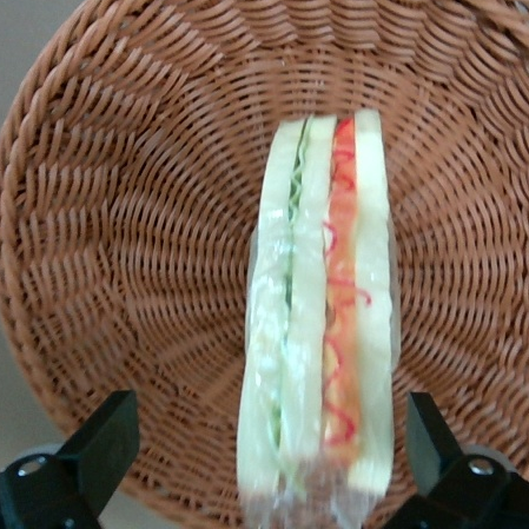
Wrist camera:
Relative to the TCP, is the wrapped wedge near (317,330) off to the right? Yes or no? Yes.
